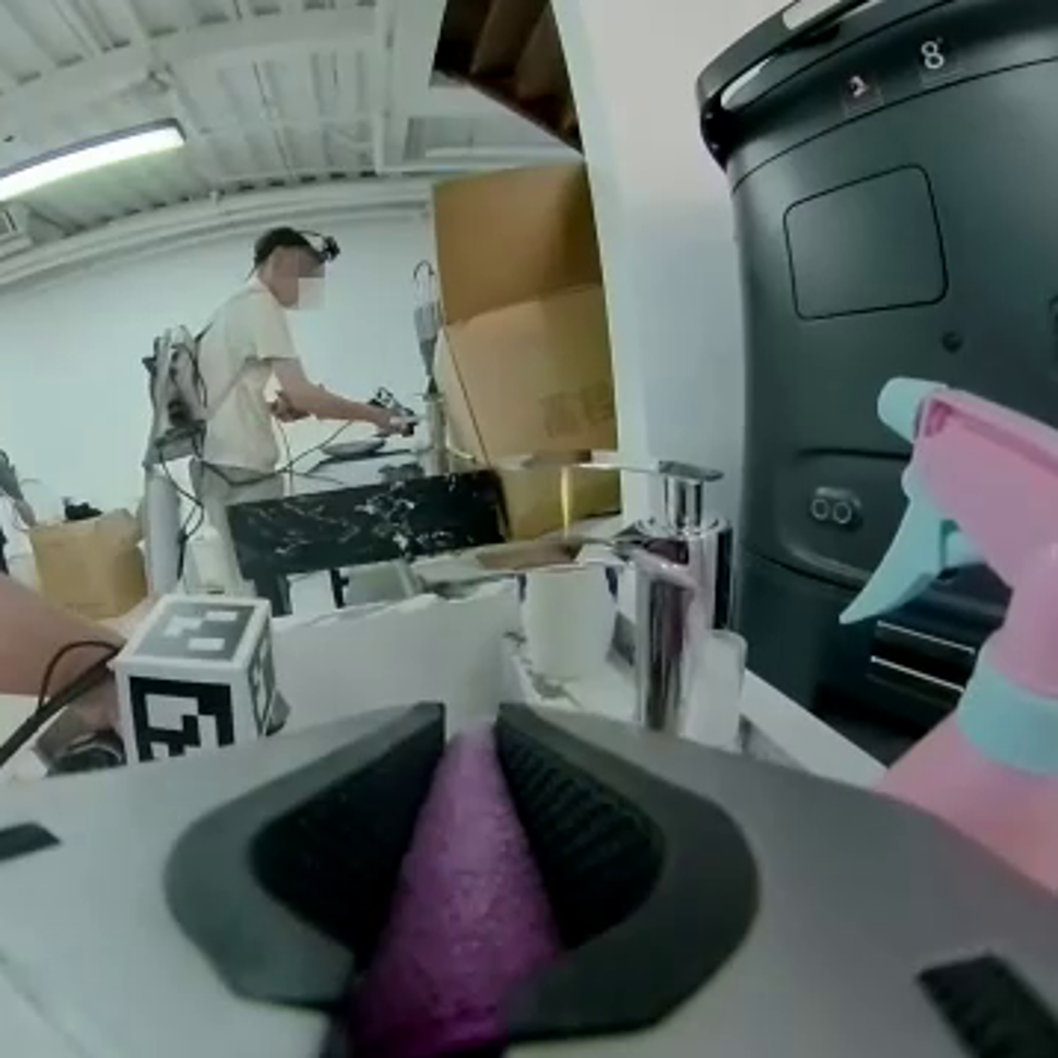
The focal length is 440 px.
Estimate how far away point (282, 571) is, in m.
0.796
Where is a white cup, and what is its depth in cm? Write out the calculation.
Pixel: (568, 613)
Opposite edges: (524, 622), (613, 622)
Apparent size = 613 - 524 = 89 px
Real size: about 6.3 cm
Distance = focal length * real size / apparent size = 440 * 6.3 / 89 = 31.1 cm
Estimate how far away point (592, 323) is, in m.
0.867
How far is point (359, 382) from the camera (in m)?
3.221
